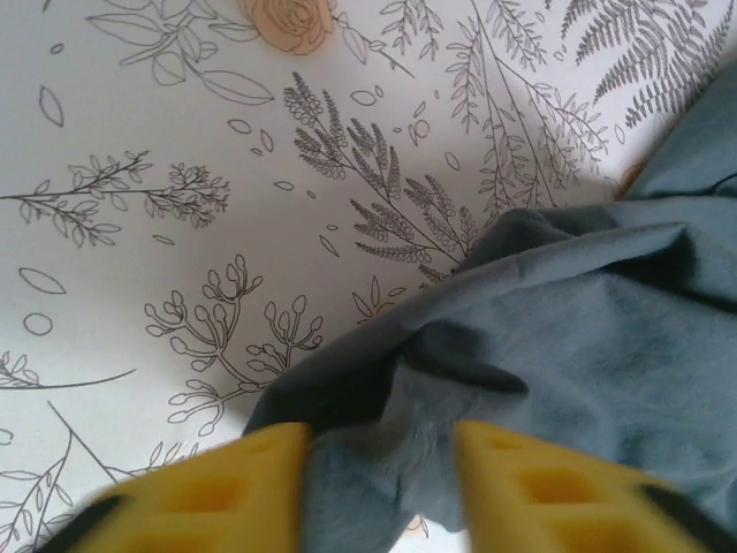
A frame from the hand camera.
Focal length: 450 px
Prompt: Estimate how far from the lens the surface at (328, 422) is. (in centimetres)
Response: 12.3

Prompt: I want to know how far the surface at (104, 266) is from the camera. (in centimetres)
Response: 12.2

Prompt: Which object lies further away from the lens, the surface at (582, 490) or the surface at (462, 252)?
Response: surface at (462, 252)

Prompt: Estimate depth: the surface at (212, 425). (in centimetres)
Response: 13.7

